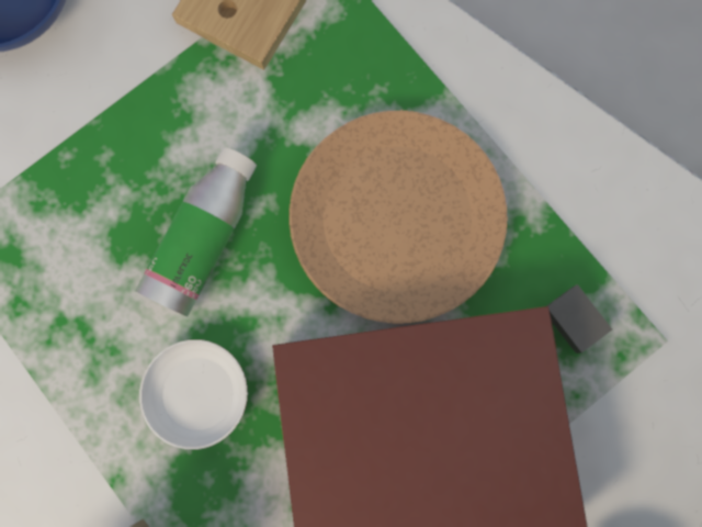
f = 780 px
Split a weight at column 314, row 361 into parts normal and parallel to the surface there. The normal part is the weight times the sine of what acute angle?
90 degrees
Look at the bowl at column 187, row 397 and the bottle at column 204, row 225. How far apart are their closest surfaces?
19 mm
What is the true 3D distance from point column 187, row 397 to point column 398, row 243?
210 mm
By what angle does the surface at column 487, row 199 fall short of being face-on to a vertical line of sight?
28 degrees
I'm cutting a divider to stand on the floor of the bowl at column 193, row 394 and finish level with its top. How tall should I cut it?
18 mm
